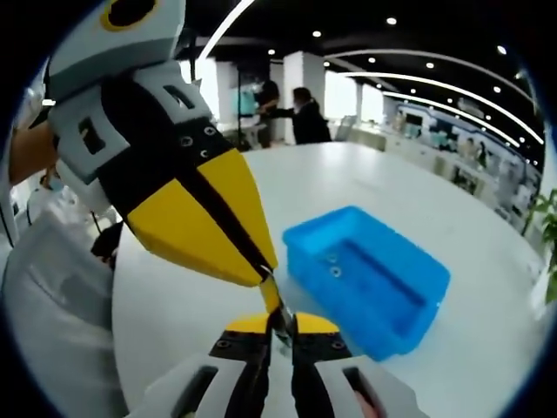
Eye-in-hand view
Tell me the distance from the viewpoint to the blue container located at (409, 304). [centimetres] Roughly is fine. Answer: 17 centimetres
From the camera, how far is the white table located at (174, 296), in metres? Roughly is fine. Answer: 0.18 metres
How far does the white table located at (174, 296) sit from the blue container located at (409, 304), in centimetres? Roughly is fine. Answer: 29 centimetres
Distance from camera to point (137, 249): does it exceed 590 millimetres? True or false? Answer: False
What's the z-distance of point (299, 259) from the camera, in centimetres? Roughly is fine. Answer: 19 centimetres
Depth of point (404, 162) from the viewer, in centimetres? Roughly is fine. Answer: 76 centimetres
